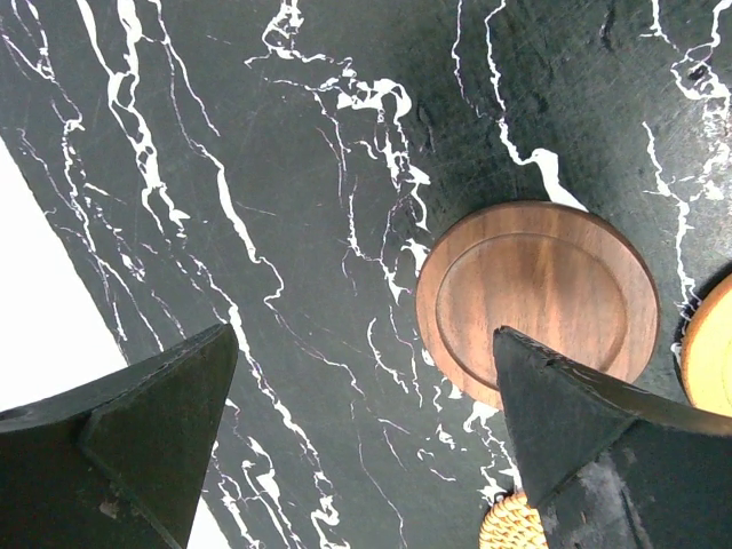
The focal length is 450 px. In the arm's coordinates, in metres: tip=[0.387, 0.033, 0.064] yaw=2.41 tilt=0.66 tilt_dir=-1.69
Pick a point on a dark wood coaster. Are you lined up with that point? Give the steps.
Dark wood coaster: pixel (542, 269)
Going straight down, the gripper lands at: (412, 287)
Offset right in the picture ≈ 0.051 m
Offset up in the picture ≈ 0.018 m
Picture right, in the arm's axes = (cos(yaw), sin(yaw)) = (cos(2.41), sin(2.41)) = (-0.744, 0.668)
Picture up, in the arm's axes = (-sin(yaw), cos(yaw)) = (-0.668, -0.744)
Move = offset right × picture right + offset up × picture up = 0.051 × (-0.744, 0.668) + 0.018 × (-0.668, -0.744) = (-0.050, 0.021) m
Target = tip + move = (0.387, 0.033) + (-0.050, 0.021) = (0.337, 0.054) m
Distance to move = √((-0.050)² + 0.021²) = 0.054 m
Lined up (within 0.02 m)? 0.054 ≥ 0.02, so no
